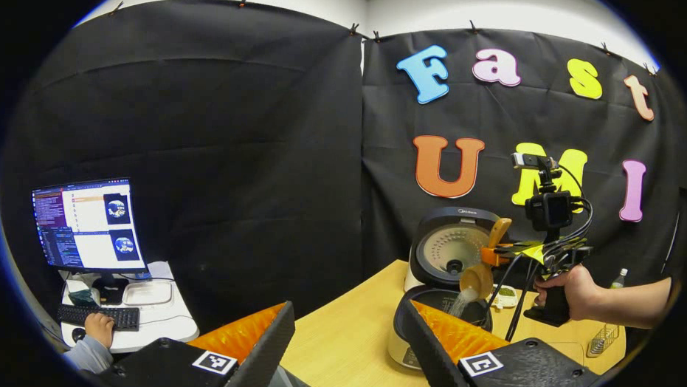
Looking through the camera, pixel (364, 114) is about 1.09 m away.
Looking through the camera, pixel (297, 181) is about 0.94 m away.
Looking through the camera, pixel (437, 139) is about 0.94 m away.
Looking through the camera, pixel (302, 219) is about 0.97 m away.
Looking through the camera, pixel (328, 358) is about 0.41 m away.
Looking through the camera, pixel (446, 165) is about 0.93 m away.
